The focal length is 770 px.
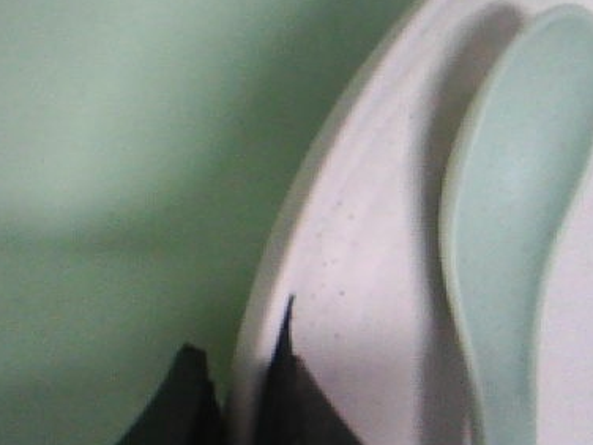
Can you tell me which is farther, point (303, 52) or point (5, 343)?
point (303, 52)

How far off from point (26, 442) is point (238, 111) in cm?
8.1

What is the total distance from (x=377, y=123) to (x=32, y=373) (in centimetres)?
8.1

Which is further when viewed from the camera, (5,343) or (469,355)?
(469,355)

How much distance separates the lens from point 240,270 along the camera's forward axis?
169 mm

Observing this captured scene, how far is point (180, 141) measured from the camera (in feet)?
0.527

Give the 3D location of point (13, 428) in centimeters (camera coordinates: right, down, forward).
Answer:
(-5.1, 3.7, 13.7)

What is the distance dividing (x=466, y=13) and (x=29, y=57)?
0.088 metres

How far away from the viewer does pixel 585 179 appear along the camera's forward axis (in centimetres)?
18.9

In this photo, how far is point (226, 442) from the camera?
0.112 m

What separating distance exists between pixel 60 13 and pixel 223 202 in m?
0.050

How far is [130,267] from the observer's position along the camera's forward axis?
15.3 cm

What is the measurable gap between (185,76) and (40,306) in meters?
0.056

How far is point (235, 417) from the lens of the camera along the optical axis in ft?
0.371

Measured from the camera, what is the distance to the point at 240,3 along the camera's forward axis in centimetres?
17.2

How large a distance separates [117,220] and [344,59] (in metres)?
0.072

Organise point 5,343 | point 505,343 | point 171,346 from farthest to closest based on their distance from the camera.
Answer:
point 505,343, point 171,346, point 5,343

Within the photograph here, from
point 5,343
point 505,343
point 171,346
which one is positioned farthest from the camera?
point 505,343

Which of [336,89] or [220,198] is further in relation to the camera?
[336,89]

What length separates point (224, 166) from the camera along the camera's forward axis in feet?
0.549

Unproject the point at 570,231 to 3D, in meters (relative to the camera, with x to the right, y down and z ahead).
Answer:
(0.065, 0.002, 0.190)

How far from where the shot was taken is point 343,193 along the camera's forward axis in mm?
150

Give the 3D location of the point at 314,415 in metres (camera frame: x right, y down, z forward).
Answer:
(0.002, 0.024, 0.098)
